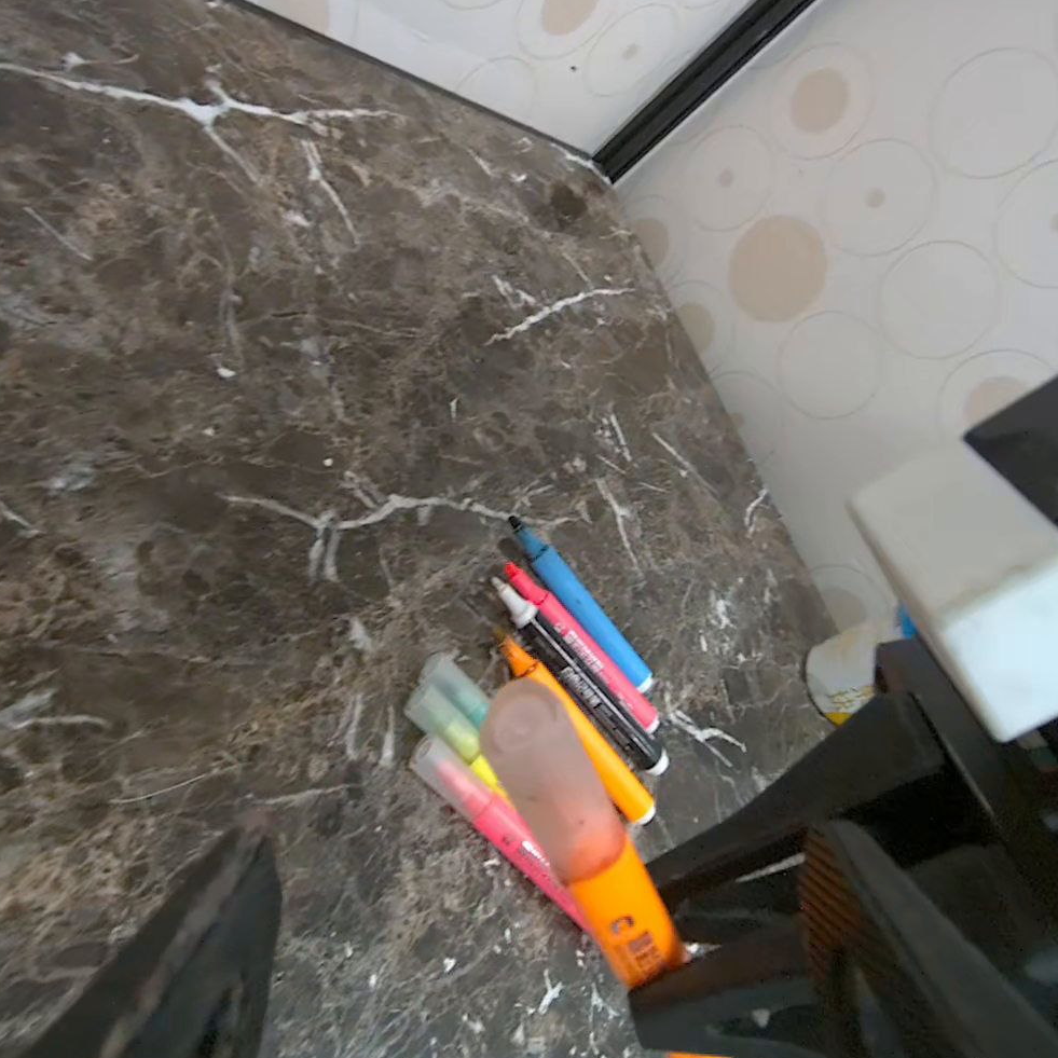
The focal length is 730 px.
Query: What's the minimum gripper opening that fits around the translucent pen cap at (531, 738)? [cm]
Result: 1.5 cm
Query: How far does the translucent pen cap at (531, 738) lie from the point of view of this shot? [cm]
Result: 12.4 cm
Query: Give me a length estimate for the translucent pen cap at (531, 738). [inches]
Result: 1.4 in
